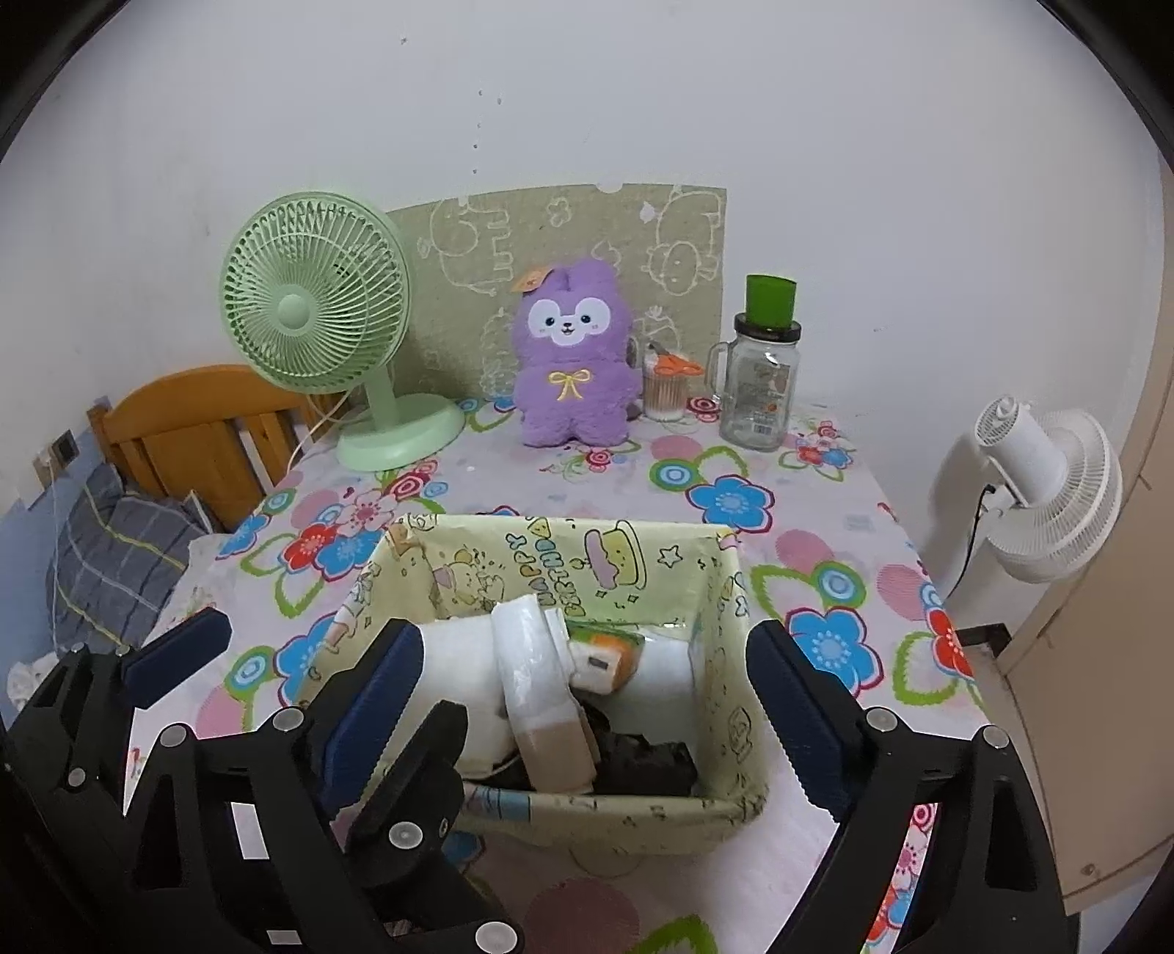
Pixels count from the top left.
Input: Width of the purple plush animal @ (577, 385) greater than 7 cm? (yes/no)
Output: yes
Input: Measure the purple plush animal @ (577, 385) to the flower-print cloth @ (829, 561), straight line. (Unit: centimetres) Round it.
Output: Looks like 30 cm.
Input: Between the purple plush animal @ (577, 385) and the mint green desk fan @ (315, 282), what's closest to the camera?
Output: The mint green desk fan, by the look of it.
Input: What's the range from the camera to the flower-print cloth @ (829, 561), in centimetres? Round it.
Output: Around 33 cm.
